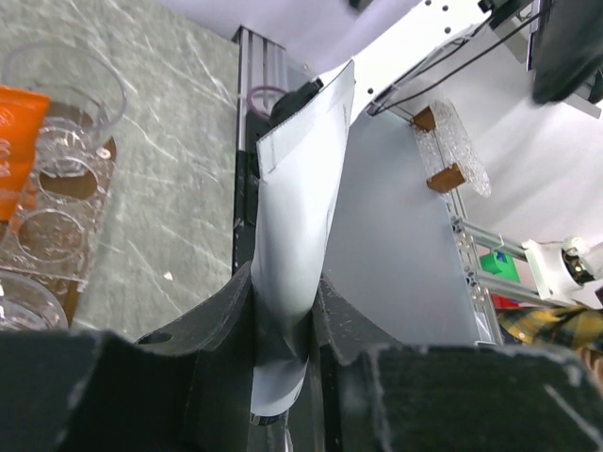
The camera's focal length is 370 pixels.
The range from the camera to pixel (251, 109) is 22.3 in.
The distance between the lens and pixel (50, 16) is 17.2 in.
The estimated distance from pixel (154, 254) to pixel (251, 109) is 11.2 in.
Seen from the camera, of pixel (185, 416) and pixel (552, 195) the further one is pixel (552, 195).
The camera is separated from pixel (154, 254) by 15.4 in.
